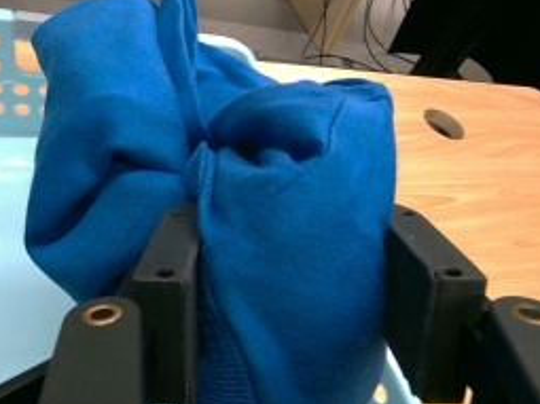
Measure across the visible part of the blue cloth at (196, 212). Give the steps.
Real size ≈ 7.6 cm
Opposite edges: (27, 205), (389, 220)
Size in pixels = √((389 − 27)² + (220 − 205)²) = 362 px
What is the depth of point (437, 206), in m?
0.400
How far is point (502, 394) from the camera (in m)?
0.064
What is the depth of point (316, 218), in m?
0.080
